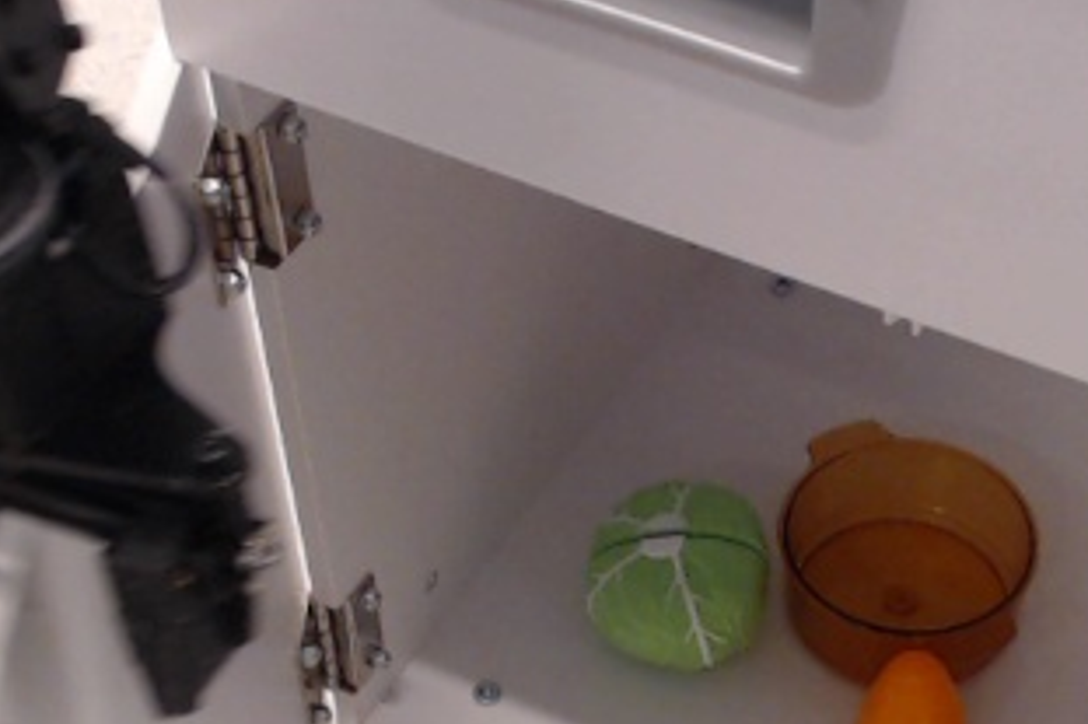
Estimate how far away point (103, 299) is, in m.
0.40
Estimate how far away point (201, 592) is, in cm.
40.1
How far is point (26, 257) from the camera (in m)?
0.37
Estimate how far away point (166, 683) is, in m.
0.42
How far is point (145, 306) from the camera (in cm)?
40.8
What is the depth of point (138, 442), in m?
0.39
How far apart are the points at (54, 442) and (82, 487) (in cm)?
1.9
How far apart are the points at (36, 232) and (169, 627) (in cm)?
8.1
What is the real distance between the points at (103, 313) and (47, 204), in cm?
3.5
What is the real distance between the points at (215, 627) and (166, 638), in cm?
2.4
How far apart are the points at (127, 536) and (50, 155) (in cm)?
7.0
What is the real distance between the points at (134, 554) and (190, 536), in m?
0.01
